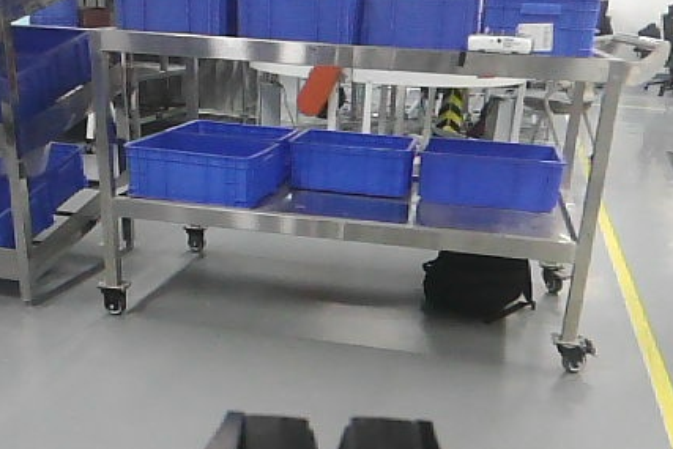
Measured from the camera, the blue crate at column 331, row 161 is 241.9 cm away.
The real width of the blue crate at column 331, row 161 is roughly 18.8 cm.
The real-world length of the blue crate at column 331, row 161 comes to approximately 37.5 cm.
